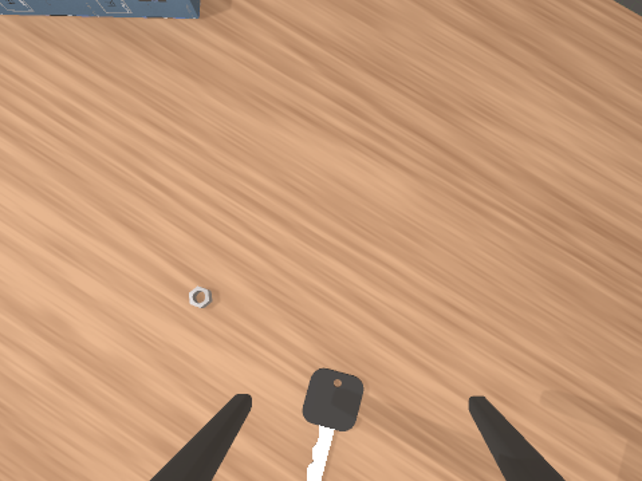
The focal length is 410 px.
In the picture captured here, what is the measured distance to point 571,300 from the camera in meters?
0.198

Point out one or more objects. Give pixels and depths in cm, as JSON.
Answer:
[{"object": "nut", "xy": [196, 292], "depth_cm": 21.2}, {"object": "key", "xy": [330, 413], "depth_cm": 19.3}]

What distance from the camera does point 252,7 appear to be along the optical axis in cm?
24.7

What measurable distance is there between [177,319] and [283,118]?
0.120m

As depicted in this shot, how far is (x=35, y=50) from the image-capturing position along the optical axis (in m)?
0.251

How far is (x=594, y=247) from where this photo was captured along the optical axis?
0.664 feet

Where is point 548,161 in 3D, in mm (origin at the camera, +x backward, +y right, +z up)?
(-214, 124, 43)

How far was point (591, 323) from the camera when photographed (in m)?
0.194

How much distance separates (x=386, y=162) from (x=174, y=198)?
114 mm

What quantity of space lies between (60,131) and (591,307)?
29.6 centimetres

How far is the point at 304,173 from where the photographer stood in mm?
224

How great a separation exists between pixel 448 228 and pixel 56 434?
22.1 cm

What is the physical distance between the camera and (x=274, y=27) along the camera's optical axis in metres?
0.243

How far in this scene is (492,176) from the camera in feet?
0.706

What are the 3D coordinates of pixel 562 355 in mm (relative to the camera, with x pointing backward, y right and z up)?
(-192, 124, -59)
